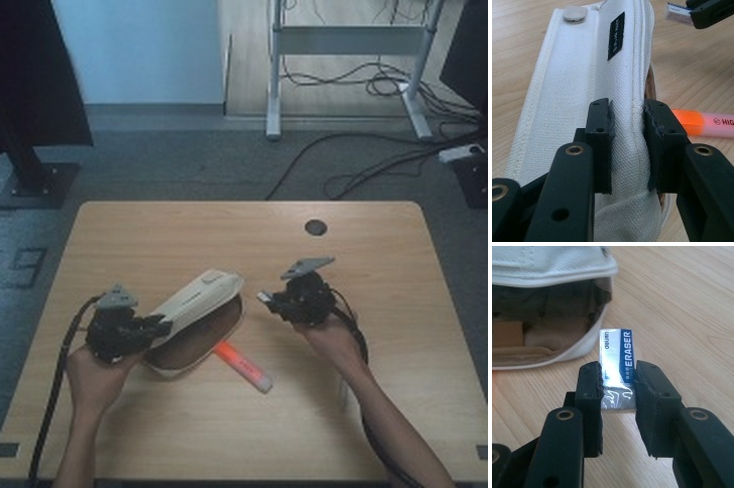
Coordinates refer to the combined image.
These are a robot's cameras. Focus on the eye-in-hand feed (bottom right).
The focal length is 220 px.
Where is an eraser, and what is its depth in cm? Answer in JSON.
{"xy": [617, 369], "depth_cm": 9.2}
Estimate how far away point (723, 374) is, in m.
0.161
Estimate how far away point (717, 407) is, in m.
0.150
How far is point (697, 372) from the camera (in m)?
0.163
